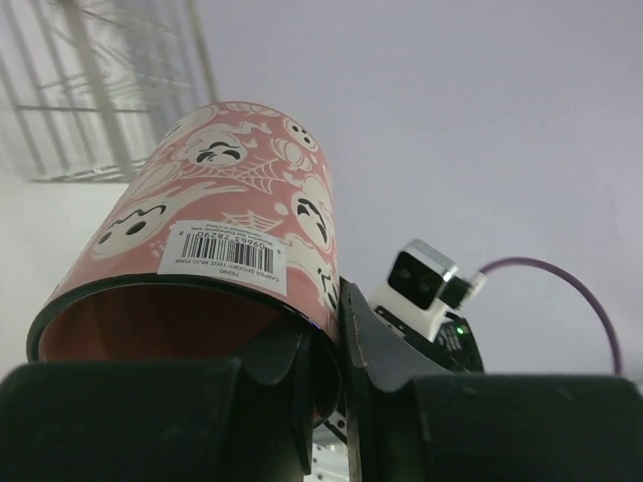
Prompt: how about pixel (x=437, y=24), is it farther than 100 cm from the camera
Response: no

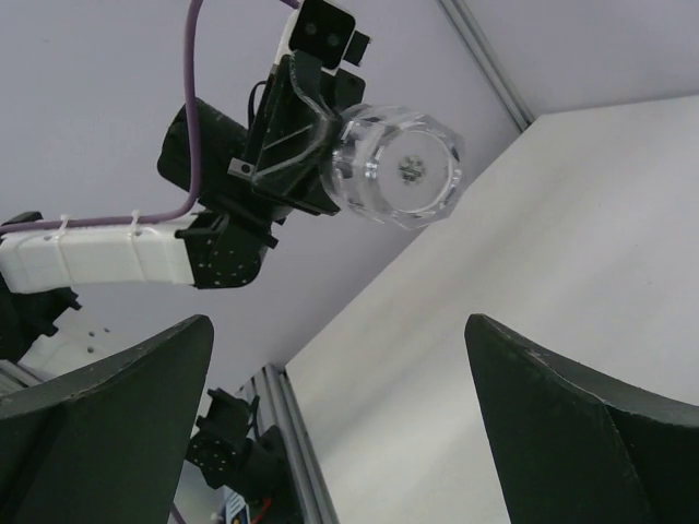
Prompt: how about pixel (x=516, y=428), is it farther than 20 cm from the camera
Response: no

